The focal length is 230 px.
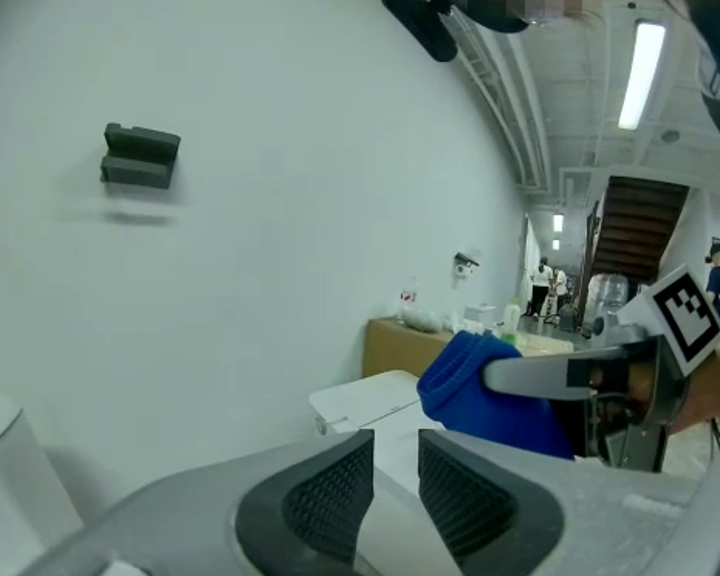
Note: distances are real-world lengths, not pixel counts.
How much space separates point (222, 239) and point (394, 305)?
77.6cm

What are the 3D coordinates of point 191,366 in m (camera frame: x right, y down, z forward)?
(-0.454, 0.193, 0.550)

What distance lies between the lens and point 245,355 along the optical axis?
2.154 ft

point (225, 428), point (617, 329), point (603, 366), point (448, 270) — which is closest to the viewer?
point (603, 366)

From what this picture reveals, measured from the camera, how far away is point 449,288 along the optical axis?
152.3 cm

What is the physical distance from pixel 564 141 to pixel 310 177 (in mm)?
3106

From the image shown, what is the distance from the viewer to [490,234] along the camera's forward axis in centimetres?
203.4

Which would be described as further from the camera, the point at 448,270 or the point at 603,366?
the point at 448,270

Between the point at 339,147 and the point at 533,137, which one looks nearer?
the point at 339,147

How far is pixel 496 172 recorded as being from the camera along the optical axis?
2.051 m

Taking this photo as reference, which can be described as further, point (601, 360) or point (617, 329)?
point (617, 329)

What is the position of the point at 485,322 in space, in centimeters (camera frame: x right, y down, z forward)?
(80.8, 21.6, 136.5)

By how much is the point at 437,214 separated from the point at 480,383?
51.99 inches

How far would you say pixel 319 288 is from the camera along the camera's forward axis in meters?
0.826

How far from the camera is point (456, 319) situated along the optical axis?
93.6 centimetres

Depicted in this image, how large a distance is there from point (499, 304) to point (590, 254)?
2.487 meters

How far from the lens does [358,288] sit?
0.948 metres

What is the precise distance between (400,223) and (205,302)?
2.798ft

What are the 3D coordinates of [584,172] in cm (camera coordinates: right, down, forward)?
(272.2, -158.3, 203.3)

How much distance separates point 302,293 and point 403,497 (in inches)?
25.09

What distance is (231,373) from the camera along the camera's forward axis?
628 mm

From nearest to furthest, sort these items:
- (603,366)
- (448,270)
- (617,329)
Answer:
1. (603,366)
2. (617,329)
3. (448,270)

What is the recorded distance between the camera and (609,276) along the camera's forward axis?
2.326 metres
